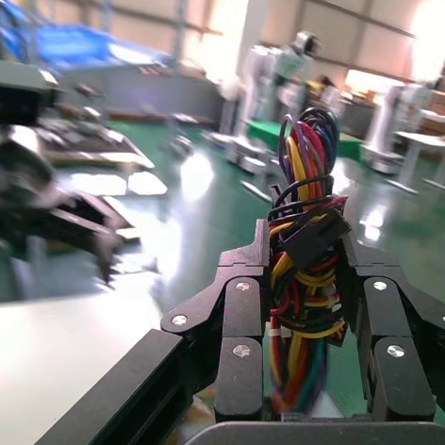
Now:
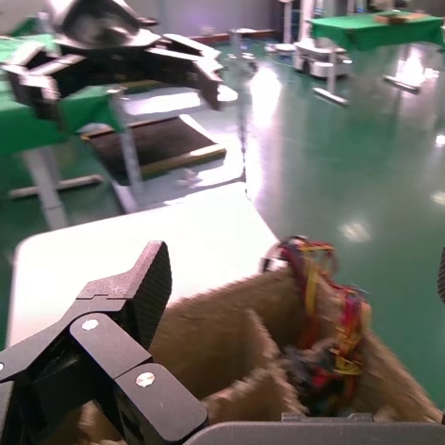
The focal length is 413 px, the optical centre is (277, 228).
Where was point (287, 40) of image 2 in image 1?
[223, 131]
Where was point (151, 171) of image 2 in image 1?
[58, 247]
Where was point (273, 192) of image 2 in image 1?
[188, 281]
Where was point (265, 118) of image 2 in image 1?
[191, 203]
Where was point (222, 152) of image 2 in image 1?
[138, 239]
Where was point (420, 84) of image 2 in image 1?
[339, 192]
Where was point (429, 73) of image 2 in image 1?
[349, 183]
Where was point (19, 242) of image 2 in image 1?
out of view
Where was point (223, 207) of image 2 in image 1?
[126, 307]
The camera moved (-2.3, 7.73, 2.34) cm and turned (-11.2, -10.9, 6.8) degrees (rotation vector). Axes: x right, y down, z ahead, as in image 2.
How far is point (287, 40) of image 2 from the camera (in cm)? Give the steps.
Same point in image 1: (223, 131)
Lens distortion: small
Corrected for the turn = (223, 131) rotated by (11.2, 10.9, -6.8) degrees = (284, 45)
Parallax in y = 45 - 40 = 5 px, too small to triangulate
Depth by eye ≈ 542.9 cm
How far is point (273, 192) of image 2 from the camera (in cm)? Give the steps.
Same point in image 1: (188, 281)
Lens distortion: small
Corrected for the turn = (188, 281) rotated by (11.2, 10.9, -6.8) degrees = (270, 205)
Parallax in y = 205 - 192 = 13 px
Pixels from centre = 205 - 228 = -23 px
Depth = (focal length * move down - pixels from centre * move ahead) / parallax = (413 * 7.73 - (-23) * 2.34) / 13 = (3192.49 - (-53.82)) / 13 = 3246.31 / 13 = 249.7 cm
